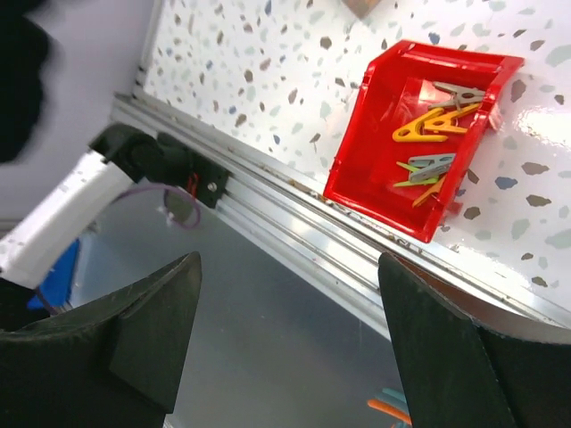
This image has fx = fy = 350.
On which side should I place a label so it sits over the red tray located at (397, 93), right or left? Right.
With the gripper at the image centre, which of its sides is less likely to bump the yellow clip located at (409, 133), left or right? Left.
